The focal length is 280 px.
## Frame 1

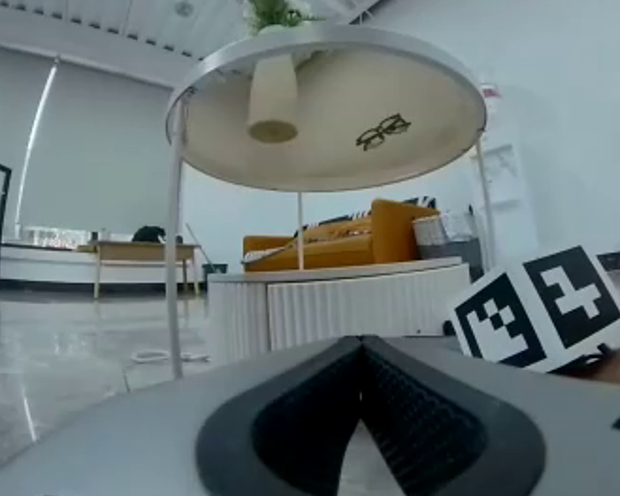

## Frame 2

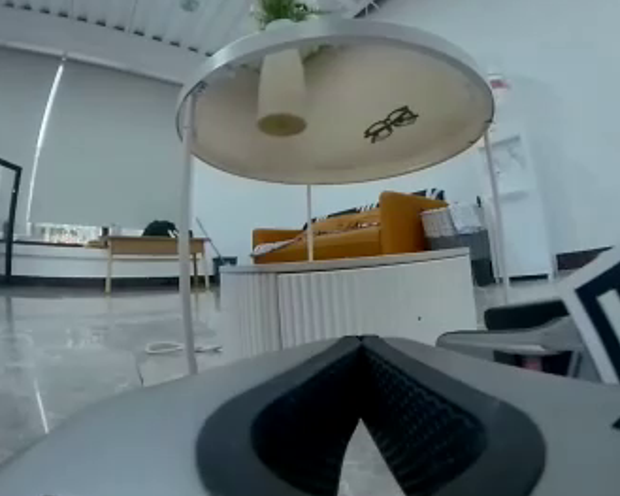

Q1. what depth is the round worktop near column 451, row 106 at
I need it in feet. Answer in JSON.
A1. {"value_ft": 1.3}

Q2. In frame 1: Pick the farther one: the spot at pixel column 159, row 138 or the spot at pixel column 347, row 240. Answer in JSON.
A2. {"value": "spot at pixel column 159, row 138"}

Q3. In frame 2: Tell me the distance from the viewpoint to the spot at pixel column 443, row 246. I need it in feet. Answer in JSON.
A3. {"value_ft": 4.2}

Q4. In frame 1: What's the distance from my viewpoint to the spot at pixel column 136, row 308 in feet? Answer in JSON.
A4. {"value_ft": 5.6}

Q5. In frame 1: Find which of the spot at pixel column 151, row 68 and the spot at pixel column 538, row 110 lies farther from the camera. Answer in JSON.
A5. {"value": "spot at pixel column 151, row 68"}

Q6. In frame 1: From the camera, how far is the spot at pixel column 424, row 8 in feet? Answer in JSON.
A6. {"value_ft": 5.7}

